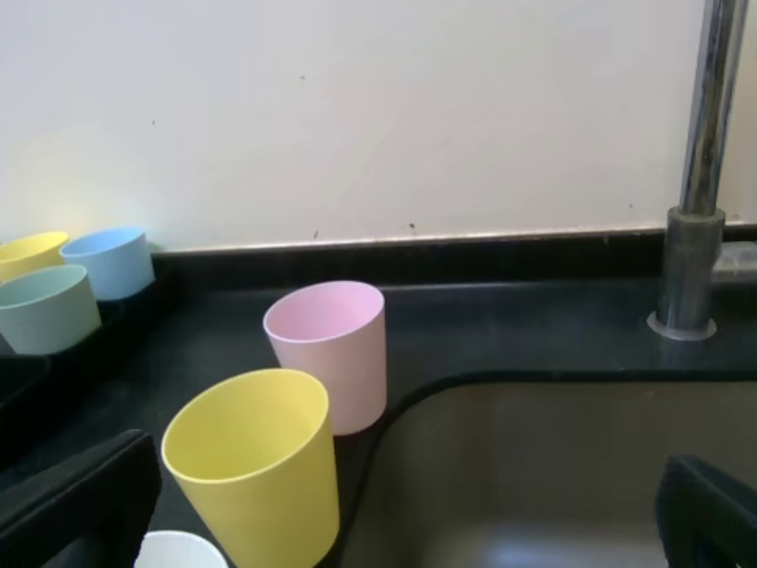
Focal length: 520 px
Question: Which direction, left or right in the image, do you nudge the yellow cup located at (246, 444) to move it farther from the faucet? Return JSON.
Answer: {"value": "left"}

Question: For a vector drawn from the faucet to the pink cup located at (324, 322) in image coordinates, does its horizontal component point right or left? Return JSON.
Answer: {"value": "left"}

Question: To list the pink cup located at (324, 322) ahead of the green cup located at (40, 306) when naming things across the image from one edge to the other, which edge, right or left, do you begin at? Return JSON.
Answer: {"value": "right"}

Question: Seen from the camera, would moving rightward make the gripper's sideways miss of the yellow cup located at (246, 444) worse? Return JSON.
Answer: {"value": "yes"}

Question: If one arm comes in from the left edge of the photo and another from the right, which arm is nearer to the green cup located at (40, 306), right or left? Return JSON.
Answer: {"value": "left"}

Question: If the items were listed from top to bottom as they appear in the image, would the faucet come after the yellow cup located at (246, 444)? Return JSON.
Answer: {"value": "no"}

